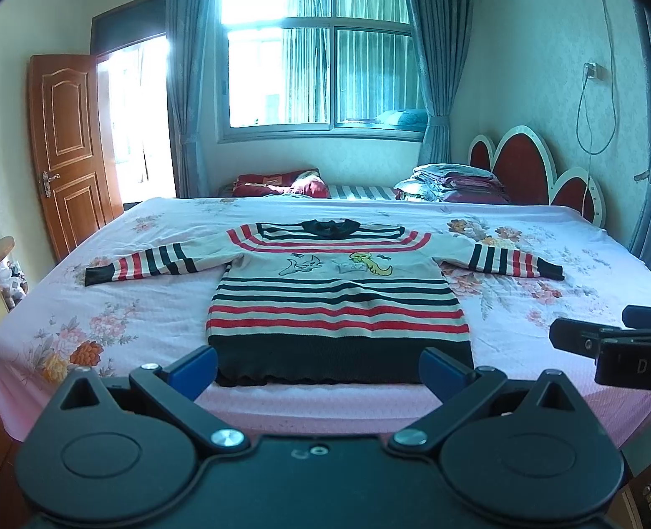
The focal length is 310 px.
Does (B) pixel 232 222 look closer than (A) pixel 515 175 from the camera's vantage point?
Yes

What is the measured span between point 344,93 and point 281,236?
75.88 inches

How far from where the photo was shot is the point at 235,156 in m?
2.281

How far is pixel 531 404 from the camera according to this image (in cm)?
6.4

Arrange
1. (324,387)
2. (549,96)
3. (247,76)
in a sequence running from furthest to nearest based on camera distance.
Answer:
(247,76)
(549,96)
(324,387)

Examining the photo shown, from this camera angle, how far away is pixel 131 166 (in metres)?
3.547

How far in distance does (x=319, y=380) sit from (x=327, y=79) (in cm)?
236.8

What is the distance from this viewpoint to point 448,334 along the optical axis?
457 millimetres

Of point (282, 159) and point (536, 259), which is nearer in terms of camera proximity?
point (536, 259)

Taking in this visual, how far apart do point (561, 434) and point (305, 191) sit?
1.968 metres

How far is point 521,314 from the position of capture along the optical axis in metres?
0.508

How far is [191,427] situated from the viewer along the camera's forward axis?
6.0cm

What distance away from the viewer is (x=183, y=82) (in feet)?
6.034

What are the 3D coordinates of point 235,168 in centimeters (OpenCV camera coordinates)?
(-70.6, -76.4, 231.5)

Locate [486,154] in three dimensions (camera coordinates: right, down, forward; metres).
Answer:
(1.218, -0.847, 2.032)

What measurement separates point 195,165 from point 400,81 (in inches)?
69.22

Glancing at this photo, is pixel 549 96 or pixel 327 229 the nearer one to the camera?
pixel 327 229

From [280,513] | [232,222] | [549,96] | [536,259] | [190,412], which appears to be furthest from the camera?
[549,96]

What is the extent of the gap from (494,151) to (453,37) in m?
1.005

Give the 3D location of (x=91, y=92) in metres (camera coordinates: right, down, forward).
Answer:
(-2.011, -1.523, 1.808)

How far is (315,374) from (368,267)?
312mm

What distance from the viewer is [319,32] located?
1.945 meters

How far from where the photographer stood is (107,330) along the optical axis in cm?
43.2
